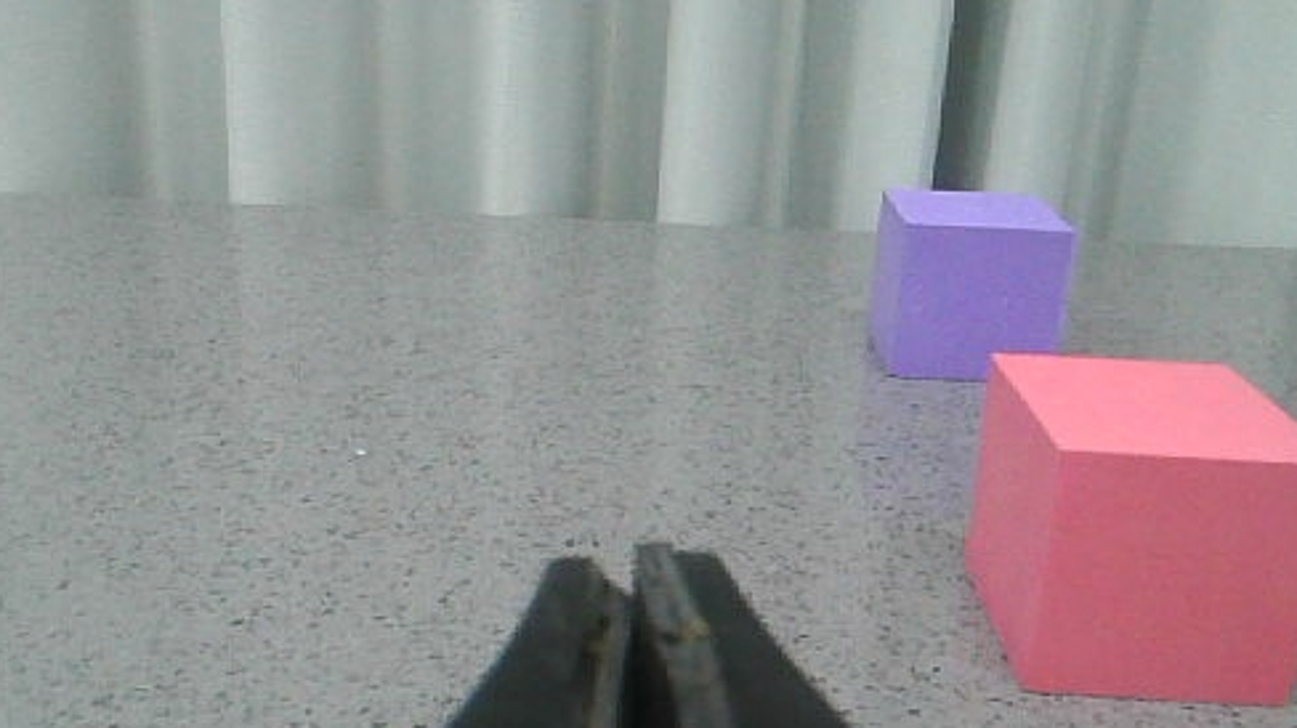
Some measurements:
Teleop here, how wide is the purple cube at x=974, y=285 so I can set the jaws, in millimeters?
Somewhere near 73 millimeters.
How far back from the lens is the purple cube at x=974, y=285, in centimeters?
Looks like 47.7 centimeters.
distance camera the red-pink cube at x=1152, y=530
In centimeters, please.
28.3 centimeters, roughly.
